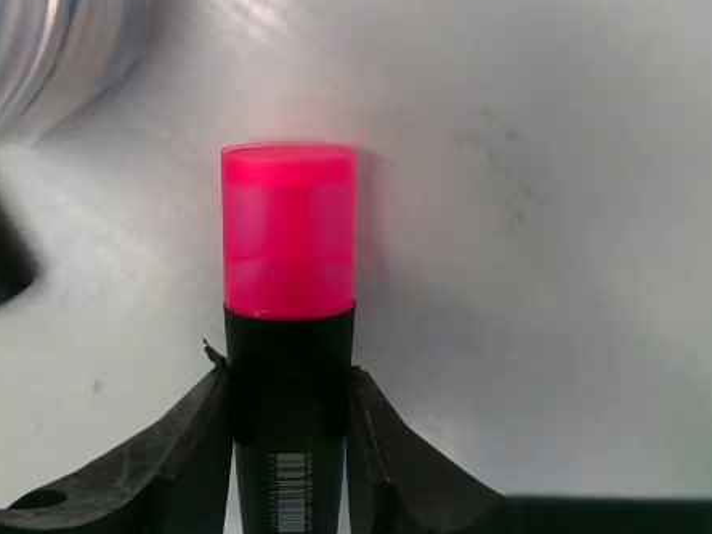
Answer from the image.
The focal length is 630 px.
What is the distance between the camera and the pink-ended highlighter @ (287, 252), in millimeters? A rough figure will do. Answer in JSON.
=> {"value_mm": 119}
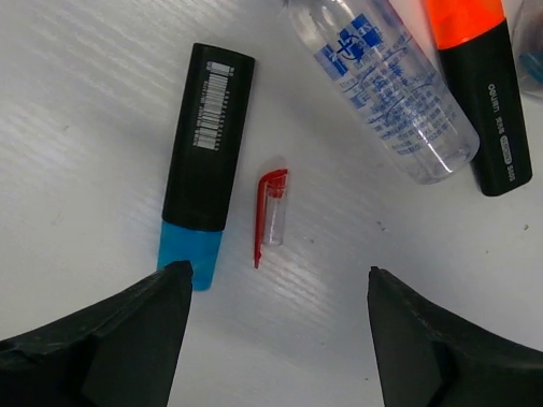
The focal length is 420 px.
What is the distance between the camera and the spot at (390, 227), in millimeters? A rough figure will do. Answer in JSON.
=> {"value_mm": 203}
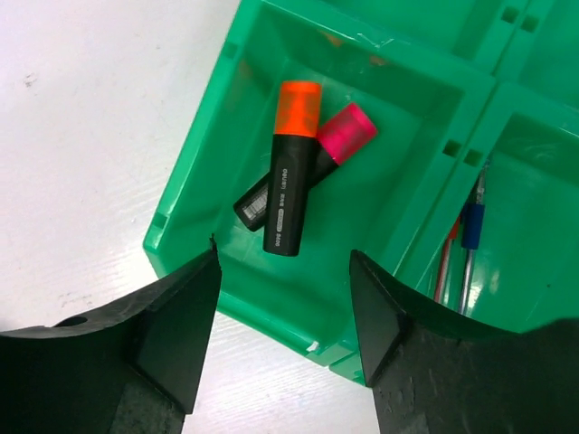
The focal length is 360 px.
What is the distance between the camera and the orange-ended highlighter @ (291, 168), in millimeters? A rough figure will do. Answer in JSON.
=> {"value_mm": 216}
